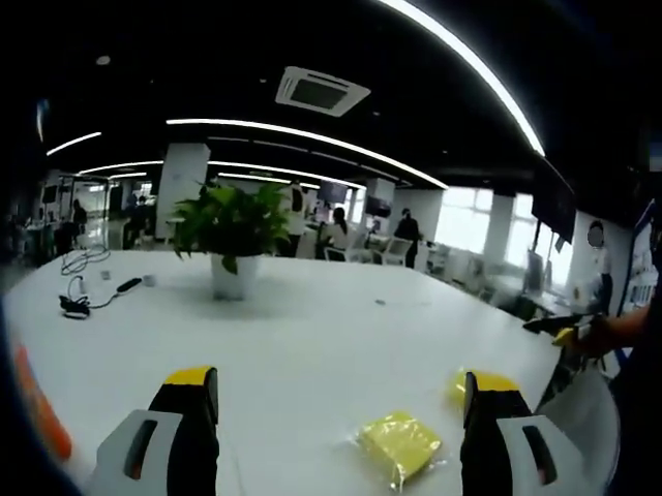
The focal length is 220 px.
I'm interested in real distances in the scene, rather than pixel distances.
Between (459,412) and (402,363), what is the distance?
16.8 centimetres

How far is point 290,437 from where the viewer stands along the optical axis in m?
0.209

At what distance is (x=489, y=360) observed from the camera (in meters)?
0.442

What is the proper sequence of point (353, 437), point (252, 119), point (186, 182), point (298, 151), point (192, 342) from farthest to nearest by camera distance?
point (298, 151) → point (186, 182) → point (252, 119) → point (192, 342) → point (353, 437)

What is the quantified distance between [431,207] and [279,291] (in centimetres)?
608.9

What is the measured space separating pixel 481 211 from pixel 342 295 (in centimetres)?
524.6

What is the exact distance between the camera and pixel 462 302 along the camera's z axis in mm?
932

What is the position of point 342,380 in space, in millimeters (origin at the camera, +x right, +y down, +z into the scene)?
(1, 189, 341)

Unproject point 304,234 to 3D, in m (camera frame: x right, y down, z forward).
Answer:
(-0.575, -0.550, 3.286)

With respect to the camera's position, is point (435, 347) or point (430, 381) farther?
point (435, 347)

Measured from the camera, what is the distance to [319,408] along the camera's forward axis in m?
0.270

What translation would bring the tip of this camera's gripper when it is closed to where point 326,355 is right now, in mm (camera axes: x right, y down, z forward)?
(-29, 117, 281)

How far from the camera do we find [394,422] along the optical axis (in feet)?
0.723

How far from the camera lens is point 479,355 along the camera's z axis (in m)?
0.465

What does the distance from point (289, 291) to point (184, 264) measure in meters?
0.485

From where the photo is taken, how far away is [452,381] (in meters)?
0.319

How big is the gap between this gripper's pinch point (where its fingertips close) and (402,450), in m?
0.174

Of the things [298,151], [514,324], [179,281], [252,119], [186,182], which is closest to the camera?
[179,281]

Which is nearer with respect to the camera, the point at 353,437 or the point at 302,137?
the point at 353,437

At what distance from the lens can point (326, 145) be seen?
4605 mm

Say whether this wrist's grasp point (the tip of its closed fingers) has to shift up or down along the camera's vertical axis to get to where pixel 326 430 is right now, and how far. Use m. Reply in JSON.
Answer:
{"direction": "down", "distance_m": 0.161}

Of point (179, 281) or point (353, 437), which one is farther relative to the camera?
point (179, 281)

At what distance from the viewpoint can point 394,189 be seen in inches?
270.40

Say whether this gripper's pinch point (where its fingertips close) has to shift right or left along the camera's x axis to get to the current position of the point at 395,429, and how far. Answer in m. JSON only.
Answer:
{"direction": "right", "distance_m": 0.067}

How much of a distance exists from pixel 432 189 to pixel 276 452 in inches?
265.29

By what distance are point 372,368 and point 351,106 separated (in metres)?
2.809

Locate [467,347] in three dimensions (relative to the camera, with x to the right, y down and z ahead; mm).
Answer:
(342, 213, 504)
